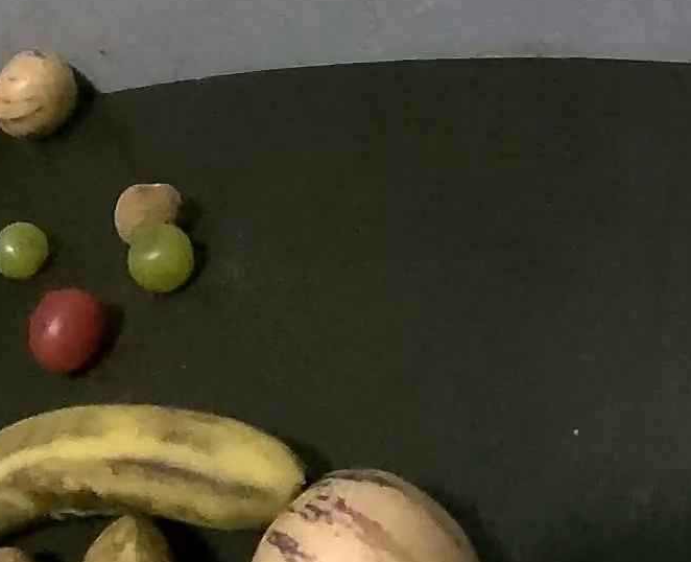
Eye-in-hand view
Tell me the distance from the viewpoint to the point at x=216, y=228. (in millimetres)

309 mm

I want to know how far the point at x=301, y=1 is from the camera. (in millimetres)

354 mm

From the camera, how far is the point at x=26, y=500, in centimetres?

21 cm

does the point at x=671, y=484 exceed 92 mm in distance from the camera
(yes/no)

Yes

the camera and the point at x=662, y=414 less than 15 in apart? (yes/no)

Yes

